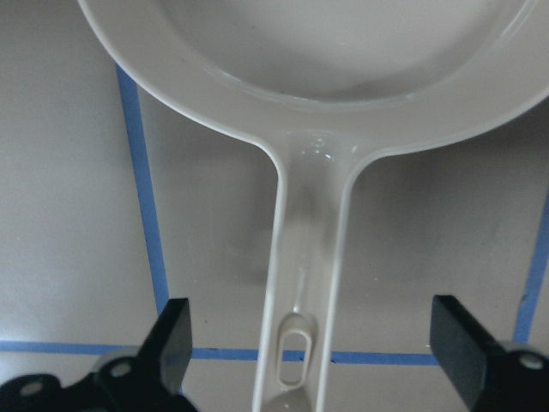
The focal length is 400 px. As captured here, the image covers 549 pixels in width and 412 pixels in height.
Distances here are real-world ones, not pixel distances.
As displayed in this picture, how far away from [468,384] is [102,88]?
0.215 m

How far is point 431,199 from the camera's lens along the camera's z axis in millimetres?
229

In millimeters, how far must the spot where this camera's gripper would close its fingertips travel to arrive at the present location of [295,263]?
53

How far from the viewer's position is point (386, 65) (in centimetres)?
20.2

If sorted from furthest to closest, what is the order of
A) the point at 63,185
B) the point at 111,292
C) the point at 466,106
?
the point at 111,292
the point at 63,185
the point at 466,106

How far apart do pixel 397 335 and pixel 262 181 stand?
13.6 centimetres

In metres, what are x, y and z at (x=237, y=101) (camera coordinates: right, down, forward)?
(-0.022, -0.051, 0.198)

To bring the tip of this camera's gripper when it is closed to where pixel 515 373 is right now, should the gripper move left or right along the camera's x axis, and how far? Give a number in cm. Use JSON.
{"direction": "right", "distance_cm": 4.3}

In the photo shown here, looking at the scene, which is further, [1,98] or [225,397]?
[225,397]

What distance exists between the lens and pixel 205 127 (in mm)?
222

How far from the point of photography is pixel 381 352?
26.9cm

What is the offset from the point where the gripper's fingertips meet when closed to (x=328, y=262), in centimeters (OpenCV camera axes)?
(1.3, -0.8, 5.2)

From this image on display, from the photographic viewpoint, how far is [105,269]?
10.18 inches

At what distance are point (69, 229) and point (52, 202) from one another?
20 mm

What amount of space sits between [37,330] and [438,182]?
28.4 cm

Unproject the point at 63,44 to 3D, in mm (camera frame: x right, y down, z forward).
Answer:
(-114, -84, 210)

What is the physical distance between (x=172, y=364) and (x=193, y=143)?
134 millimetres

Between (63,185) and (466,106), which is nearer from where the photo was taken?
(466,106)

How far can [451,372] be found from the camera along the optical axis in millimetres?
126

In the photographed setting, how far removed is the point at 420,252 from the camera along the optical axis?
0.241 m

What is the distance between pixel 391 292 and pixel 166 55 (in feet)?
0.613

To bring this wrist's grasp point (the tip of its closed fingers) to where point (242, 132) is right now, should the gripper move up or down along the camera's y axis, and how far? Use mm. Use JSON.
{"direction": "up", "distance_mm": 71}

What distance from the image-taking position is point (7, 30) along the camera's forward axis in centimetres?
20.9

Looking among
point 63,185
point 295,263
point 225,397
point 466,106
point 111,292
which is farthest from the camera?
point 225,397

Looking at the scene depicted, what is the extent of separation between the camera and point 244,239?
0.245 m

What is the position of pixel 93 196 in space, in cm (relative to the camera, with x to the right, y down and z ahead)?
(-11.2, -0.5, 24.1)
